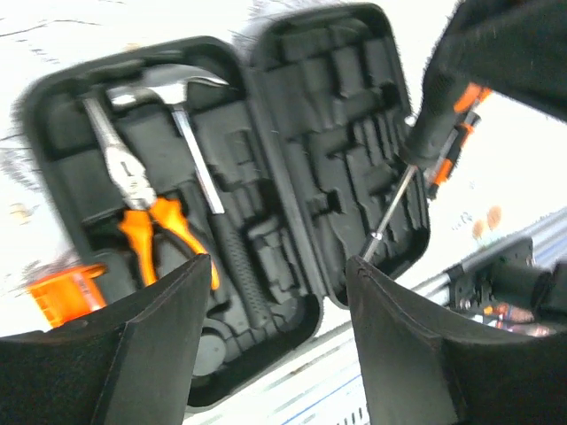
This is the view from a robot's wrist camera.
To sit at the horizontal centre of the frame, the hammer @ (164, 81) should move right.
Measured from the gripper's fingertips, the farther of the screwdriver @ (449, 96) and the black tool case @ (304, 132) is the black tool case.
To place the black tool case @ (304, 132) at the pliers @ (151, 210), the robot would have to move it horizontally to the left in the image.
